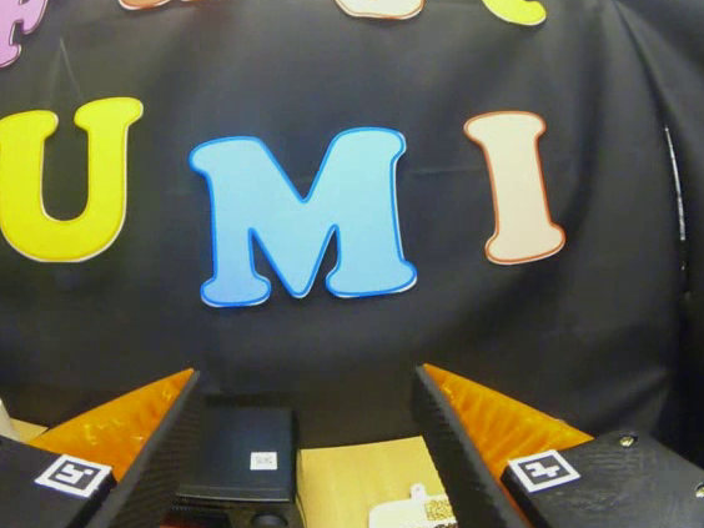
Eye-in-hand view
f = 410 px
Prompt: please estimate depth for the spot at pixel (523, 371)
Response: The estimated depth of the spot at pixel (523, 371) from the camera is 30.7 inches.

Prompt: If you stretched a string from the spot at pixel (398, 357) straight to the spot at pixel (551, 147), how long would it be?
Response: The direct distance between the spot at pixel (398, 357) and the spot at pixel (551, 147) works out to 23.1 inches.

Prompt: Check: the spot at pixel (308, 267) nearer than 10 inches to camera? Answer yes or no.
Response: no

Prompt: Please tell me the depth of the spot at pixel (295, 357) as seen from the camera.
Response: From the look of it, the spot at pixel (295, 357) is 28.3 inches from the camera.

Prompt: Distance, the spot at pixel (296, 351) to the spot at pixel (295, 357)?
Response: The real-world distance between the spot at pixel (296, 351) and the spot at pixel (295, 357) is approximately 0.6 inches.

Prompt: What's the camera's distance to the spot at pixel (479, 152)?
Response: The spot at pixel (479, 152) has a depth from the camera of 29.4 inches.

